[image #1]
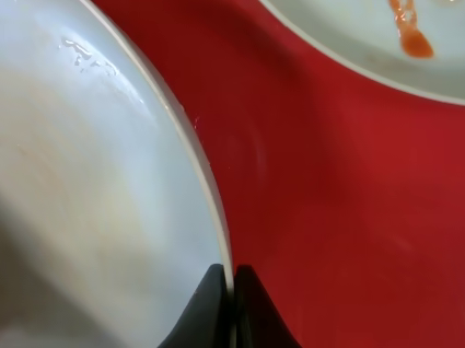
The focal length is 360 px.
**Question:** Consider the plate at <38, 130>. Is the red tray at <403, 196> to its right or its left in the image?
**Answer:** right

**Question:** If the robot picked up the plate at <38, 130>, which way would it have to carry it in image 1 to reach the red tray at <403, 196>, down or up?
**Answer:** down

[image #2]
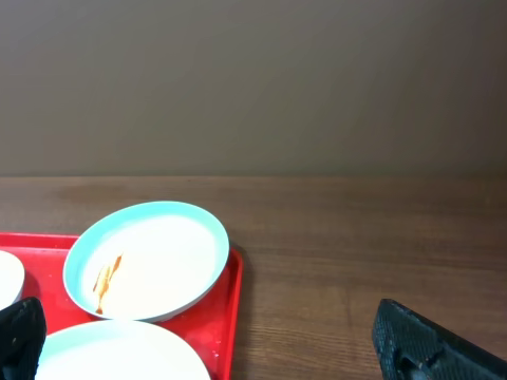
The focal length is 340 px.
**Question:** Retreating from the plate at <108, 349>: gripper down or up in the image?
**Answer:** up

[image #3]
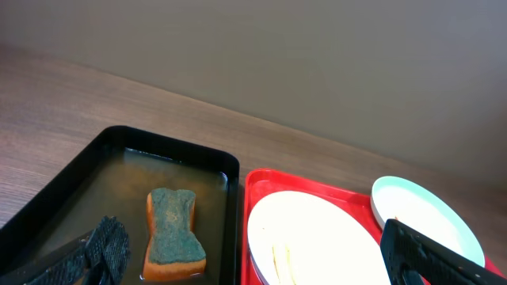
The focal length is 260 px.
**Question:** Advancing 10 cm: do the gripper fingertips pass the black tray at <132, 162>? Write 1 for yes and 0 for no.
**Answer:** 0

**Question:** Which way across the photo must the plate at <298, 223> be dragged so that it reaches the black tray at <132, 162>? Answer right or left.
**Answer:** left

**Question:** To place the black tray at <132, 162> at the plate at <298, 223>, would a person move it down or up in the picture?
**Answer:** down

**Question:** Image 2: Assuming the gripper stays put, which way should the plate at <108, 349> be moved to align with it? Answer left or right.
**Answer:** right

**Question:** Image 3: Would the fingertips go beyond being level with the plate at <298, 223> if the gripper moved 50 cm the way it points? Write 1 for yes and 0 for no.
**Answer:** 1

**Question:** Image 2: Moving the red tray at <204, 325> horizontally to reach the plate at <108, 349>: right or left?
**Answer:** left

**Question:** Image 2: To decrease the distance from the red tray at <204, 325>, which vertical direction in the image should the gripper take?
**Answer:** down

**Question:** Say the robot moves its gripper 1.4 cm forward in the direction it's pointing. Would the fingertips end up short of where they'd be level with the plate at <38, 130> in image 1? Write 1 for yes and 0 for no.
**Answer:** 1

